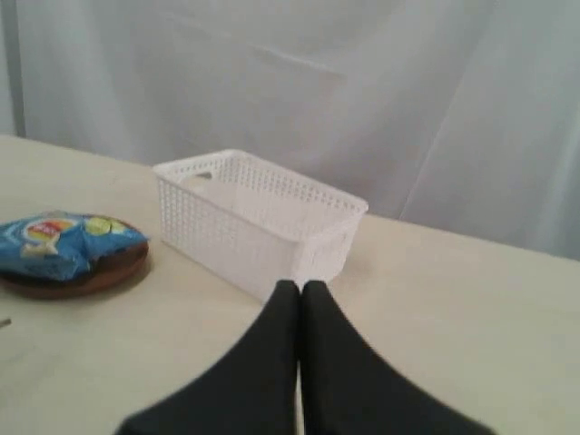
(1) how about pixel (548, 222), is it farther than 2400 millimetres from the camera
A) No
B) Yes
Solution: A
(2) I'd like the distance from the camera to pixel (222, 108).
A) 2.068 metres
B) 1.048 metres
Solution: B
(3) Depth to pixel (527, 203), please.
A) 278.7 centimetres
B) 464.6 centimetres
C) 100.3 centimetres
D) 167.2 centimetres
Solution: C
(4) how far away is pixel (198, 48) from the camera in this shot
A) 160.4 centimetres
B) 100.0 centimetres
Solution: B
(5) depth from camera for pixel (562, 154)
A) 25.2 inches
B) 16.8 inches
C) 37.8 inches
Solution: C
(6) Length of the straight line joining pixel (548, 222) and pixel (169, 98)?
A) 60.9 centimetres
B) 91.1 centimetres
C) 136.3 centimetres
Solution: B
